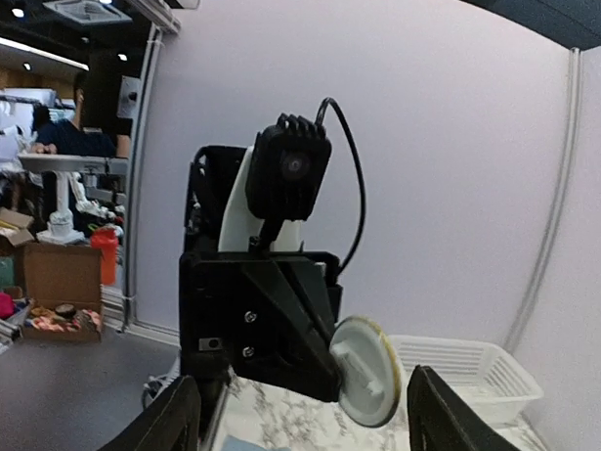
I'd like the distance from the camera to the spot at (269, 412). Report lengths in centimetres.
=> I'd estimate 57.3 cm.
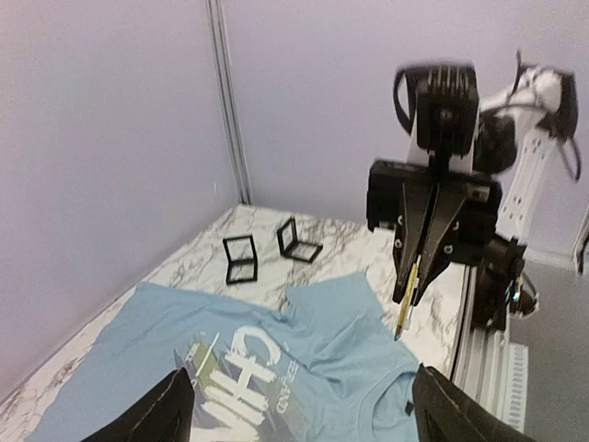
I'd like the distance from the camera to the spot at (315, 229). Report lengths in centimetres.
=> I'd estimate 81.9 cm.
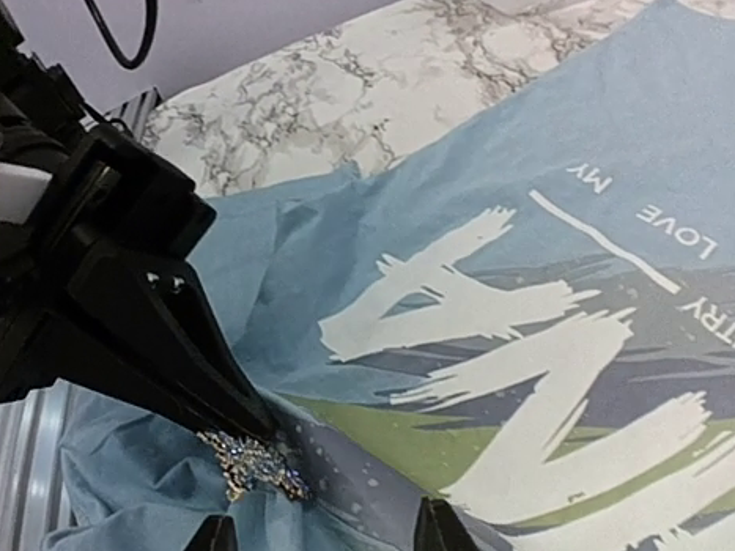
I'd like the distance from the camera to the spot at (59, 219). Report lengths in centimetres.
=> I'd estimate 15.2 cm.
